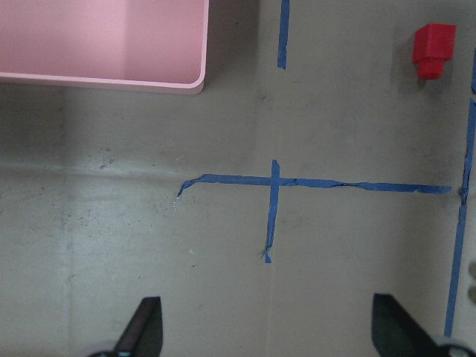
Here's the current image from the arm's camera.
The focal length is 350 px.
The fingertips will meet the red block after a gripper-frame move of 20 centimetres right, 18 centimetres up and 24 centimetres forward.
